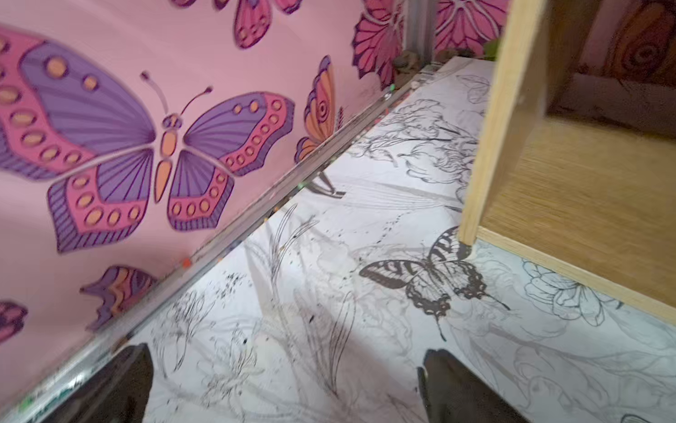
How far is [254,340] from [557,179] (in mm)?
246

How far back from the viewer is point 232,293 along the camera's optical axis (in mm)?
233

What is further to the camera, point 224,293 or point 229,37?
point 229,37

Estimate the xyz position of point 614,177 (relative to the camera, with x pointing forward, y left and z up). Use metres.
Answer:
(0.251, -0.192, 0.024)

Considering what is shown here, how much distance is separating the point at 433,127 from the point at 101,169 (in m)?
0.323

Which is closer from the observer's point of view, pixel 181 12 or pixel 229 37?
pixel 181 12

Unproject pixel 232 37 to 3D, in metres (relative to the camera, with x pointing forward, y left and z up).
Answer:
(0.261, 0.097, 0.150)

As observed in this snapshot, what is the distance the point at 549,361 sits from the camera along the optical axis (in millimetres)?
194

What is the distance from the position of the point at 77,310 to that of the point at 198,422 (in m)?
0.169

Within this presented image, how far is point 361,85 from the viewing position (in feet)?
1.463

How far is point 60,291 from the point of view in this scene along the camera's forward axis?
0.230 m

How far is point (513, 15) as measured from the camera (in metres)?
0.141

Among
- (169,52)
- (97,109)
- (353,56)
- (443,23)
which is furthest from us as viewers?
(443,23)

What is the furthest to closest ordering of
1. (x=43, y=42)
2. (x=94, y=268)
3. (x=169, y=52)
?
(x=94, y=268), (x=169, y=52), (x=43, y=42)

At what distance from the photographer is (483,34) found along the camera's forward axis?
0.447 metres

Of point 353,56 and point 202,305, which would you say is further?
point 353,56

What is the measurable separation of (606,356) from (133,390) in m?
0.229

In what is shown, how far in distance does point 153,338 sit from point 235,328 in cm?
6.4

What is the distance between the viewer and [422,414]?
180mm

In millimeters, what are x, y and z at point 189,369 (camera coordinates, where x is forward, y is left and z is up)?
(199, 101, -100)

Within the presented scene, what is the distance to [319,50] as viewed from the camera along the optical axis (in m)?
0.351

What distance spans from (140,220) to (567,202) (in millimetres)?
341

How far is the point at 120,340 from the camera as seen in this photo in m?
0.221
